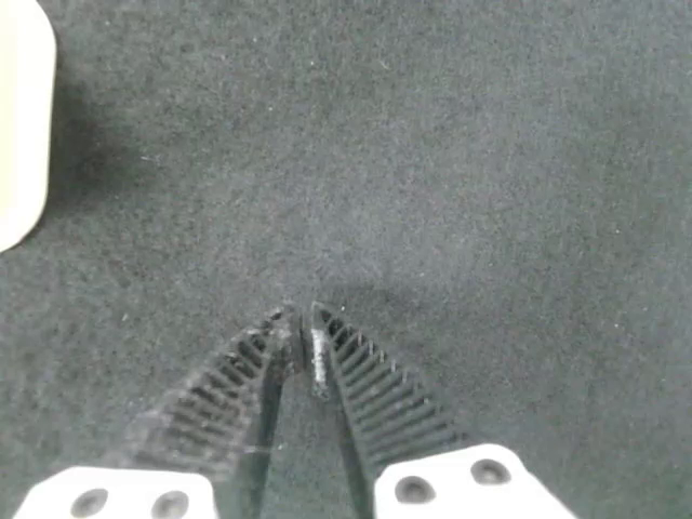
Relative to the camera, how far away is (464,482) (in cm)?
7.8

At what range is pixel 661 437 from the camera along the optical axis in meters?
0.15

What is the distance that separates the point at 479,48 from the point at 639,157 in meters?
0.06

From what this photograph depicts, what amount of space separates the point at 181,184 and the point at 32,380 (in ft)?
0.21

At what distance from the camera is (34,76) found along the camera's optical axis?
5.09 inches

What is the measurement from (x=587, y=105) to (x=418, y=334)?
86 millimetres

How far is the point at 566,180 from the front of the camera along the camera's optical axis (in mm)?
148

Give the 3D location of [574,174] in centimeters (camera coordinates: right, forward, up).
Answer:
(7.1, 14.9, 2.3)

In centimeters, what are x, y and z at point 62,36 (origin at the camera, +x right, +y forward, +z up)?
(-7.5, 13.4, 5.9)

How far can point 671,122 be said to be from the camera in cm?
15.3

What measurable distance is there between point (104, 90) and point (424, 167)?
91 mm

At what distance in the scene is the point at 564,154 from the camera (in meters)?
0.15

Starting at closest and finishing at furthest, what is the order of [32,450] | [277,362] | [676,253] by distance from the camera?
1. [277,362]
2. [32,450]
3. [676,253]

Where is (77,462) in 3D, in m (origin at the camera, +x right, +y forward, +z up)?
(-0.070, 0.132, -0.056)

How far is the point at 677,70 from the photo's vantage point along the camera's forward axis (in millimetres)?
153

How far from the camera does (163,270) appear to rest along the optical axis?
13.6 cm

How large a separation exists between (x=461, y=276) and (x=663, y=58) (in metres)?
0.09

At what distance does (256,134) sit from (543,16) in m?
0.09

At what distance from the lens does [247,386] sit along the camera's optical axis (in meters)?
0.10

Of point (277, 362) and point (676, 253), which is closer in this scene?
point (277, 362)

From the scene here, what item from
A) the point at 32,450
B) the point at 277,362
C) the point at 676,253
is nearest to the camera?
the point at 277,362
